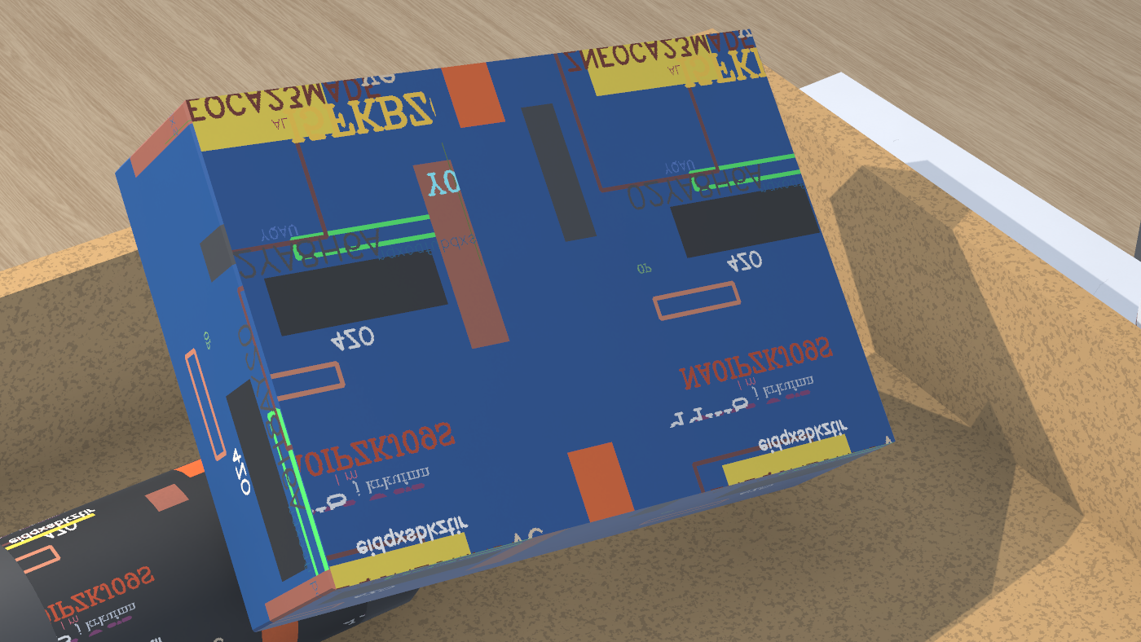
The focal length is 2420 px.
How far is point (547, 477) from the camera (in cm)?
69.5
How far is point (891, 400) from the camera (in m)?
0.862
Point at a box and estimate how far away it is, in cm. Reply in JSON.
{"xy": [492, 312], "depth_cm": 70.3}
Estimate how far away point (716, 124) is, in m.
0.770
